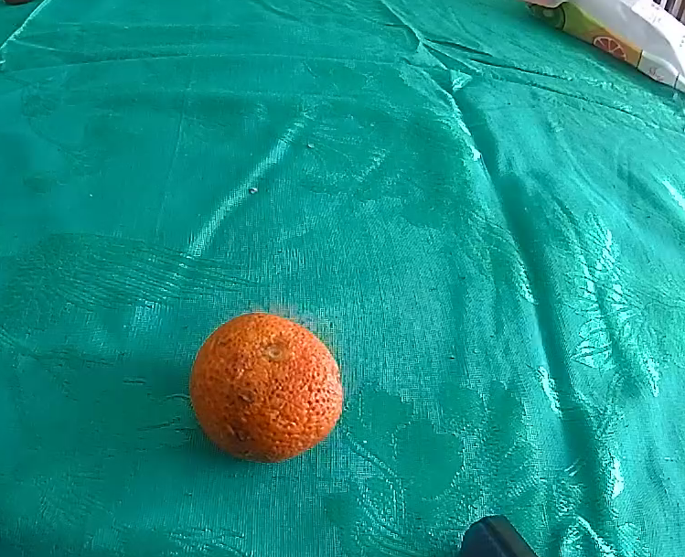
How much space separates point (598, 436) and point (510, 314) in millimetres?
45

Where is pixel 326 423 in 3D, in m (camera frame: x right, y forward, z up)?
(-0.003, 0.112, -0.029)

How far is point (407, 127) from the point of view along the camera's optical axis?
0.236 metres

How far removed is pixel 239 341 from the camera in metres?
0.112

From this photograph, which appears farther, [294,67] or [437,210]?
[294,67]

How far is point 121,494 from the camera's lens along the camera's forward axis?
0.107 m

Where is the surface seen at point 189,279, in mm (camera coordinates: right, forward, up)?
(-43, 154, 0)

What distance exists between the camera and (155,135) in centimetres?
20.5

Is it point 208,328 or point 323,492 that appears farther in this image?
point 208,328

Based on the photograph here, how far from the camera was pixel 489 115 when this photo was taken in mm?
260

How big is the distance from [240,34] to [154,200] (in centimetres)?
16.0

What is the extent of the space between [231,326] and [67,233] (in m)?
0.080

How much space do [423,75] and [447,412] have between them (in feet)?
0.662

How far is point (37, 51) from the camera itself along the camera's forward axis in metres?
0.261

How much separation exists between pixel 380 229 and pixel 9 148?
0.480 feet

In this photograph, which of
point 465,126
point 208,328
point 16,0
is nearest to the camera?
point 208,328

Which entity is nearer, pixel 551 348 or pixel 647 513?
pixel 647 513

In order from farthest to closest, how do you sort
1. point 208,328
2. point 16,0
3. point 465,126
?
1. point 16,0
2. point 465,126
3. point 208,328

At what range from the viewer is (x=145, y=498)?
0.352 ft

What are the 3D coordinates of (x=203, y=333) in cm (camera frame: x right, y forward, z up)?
(-3.6, 14.1, -1.4)

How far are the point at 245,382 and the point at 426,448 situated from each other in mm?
49

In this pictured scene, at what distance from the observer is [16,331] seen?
0.430 ft

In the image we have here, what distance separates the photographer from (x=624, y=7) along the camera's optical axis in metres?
0.375
